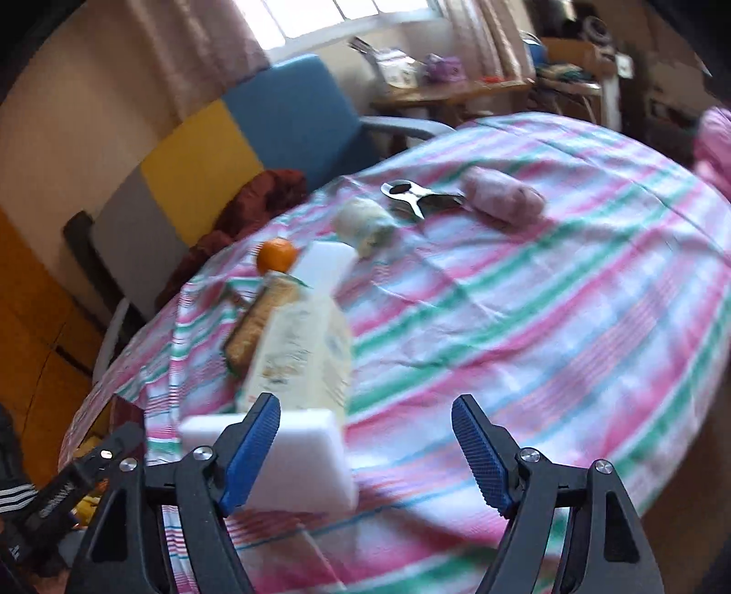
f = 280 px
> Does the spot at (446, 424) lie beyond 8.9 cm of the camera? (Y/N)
Y.
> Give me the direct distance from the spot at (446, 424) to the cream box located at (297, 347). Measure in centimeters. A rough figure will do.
The distance is about 10 cm.
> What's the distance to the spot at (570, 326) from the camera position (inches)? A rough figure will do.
It's roughly 6 in from the lens.
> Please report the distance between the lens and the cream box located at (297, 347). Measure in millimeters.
Somewhere near 173 mm.
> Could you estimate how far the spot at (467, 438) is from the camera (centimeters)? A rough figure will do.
9 cm or so.
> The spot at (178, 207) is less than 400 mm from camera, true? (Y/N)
N.
